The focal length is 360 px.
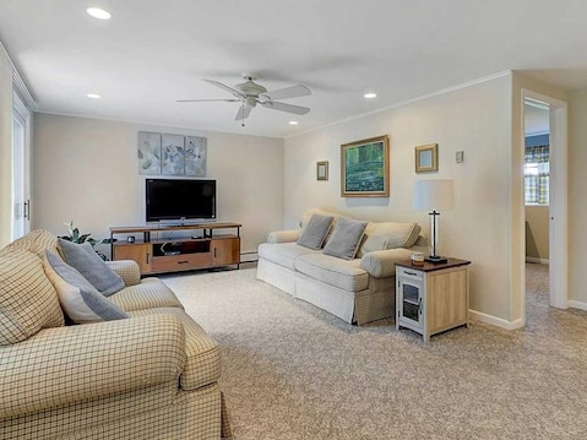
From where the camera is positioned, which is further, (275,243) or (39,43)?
(275,243)

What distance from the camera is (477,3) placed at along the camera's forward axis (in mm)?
1935

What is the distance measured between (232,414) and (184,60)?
103 inches

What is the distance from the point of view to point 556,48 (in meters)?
2.47

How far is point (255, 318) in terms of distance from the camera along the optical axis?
3.53 metres

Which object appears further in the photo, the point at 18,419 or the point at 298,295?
the point at 298,295

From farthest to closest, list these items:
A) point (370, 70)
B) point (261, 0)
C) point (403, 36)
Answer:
point (370, 70) > point (403, 36) > point (261, 0)

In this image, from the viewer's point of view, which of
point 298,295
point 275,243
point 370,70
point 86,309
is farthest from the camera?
point 275,243

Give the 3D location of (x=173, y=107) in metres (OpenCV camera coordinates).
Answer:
(-1.47, -1.40, 4.52)

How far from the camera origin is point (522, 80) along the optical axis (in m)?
3.03

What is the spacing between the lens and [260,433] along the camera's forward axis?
1.81 metres

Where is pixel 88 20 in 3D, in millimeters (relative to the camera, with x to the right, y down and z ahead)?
(-1301, -1281, 2362)

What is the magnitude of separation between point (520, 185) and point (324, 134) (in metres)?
3.10

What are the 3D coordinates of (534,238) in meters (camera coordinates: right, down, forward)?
(4.36, 0.33, 6.14)

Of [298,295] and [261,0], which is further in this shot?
[298,295]

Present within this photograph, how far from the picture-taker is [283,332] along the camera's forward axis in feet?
10.3

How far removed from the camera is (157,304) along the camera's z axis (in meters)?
2.39

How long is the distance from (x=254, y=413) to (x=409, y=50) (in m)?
2.65

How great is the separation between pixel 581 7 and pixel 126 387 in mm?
3019

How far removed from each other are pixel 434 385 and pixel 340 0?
7.71ft

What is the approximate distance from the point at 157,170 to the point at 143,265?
149 centimetres

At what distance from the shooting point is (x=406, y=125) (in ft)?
13.2

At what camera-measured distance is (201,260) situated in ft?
18.2
